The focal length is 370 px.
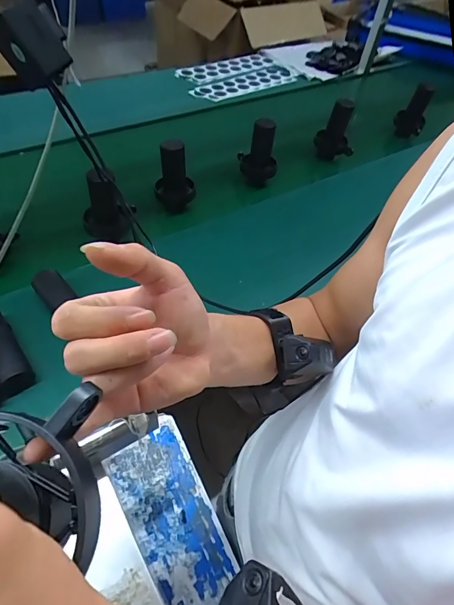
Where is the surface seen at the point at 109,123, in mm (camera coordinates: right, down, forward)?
(-403, -619, 1285)

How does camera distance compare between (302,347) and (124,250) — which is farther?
(302,347)

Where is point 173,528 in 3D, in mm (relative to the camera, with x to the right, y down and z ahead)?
(-76, 321, 528)

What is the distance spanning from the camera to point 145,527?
1.729 ft

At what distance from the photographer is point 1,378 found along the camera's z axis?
576 millimetres

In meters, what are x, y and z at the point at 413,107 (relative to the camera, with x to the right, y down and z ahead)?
(0.605, -0.636, 1.212)

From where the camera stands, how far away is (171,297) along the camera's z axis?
0.231 m

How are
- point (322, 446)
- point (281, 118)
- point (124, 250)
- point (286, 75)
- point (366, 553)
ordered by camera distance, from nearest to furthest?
point (124, 250)
point (366, 553)
point (322, 446)
point (281, 118)
point (286, 75)

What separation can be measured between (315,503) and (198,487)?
12.68 inches

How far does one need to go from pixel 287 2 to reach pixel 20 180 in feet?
6.390

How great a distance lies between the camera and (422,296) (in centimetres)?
22.7

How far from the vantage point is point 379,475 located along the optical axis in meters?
0.237

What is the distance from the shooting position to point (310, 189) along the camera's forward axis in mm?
1033

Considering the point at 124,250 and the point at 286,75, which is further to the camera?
the point at 286,75

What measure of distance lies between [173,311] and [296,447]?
0.191 m

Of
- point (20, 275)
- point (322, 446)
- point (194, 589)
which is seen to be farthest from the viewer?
point (20, 275)

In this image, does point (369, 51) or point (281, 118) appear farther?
point (369, 51)

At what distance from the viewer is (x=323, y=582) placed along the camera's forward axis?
0.929 feet

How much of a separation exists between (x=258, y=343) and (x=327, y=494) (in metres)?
0.125

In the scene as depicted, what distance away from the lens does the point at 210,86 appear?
1.368 meters

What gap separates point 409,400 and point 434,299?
0.062m

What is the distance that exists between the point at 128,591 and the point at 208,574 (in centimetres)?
18.0

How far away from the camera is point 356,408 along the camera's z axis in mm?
271
